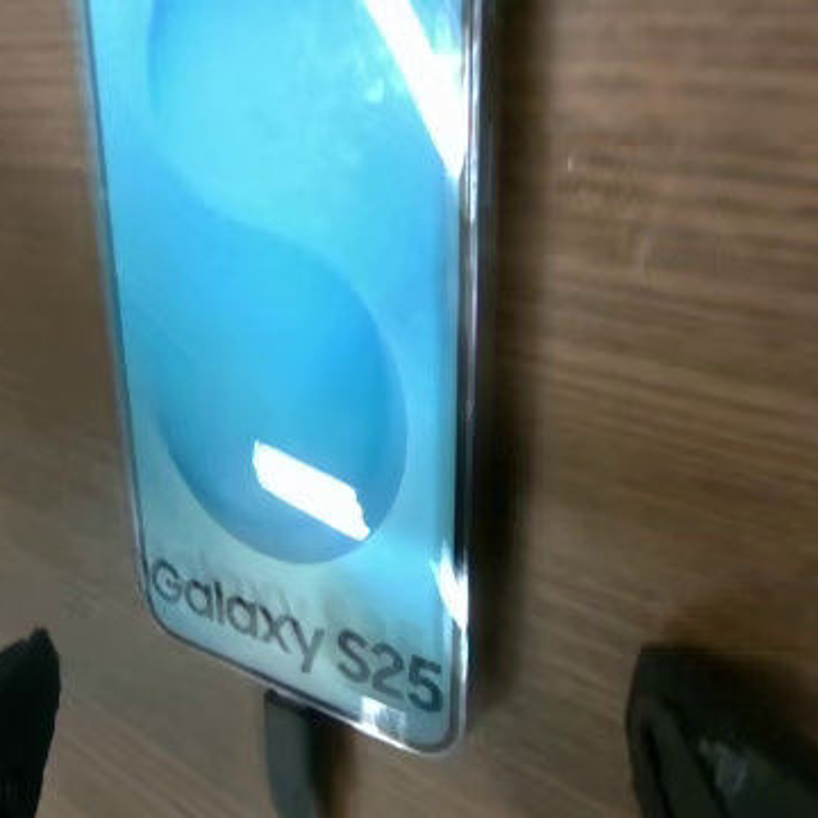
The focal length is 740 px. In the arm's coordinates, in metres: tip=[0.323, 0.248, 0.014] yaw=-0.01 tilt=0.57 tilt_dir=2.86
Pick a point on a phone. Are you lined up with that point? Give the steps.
Phone: pixel (287, 110)
Going straight down, the gripper lands at: (398, 621)
Offset right in the picture ≈ -0.020 m
Offset up in the picture ≈ 0.071 m
Picture right, in the arm's axes = (cos(yaw), sin(yaw)) = (cos(-0.01), sin(-0.01)) = (1.000, -0.010)
Picture up, in the arm's axes = (-sin(yaw), cos(yaw)) = (0.010, 1.000)
Move = offset right · picture right + offset up · picture up = -0.020 · (1.000, -0.010) + 0.071 · (0.010, 1.000) = (-0.019, 0.071) m
Goal = tip + move = (0.323, 0.248) + (-0.019, 0.071) = (0.304, 0.319) m
Length of the move = √((-0.019)² + 0.071²) = 0.073 m
Lined up (within 0.02 m)? 0.073 ≥ 0.02, so no
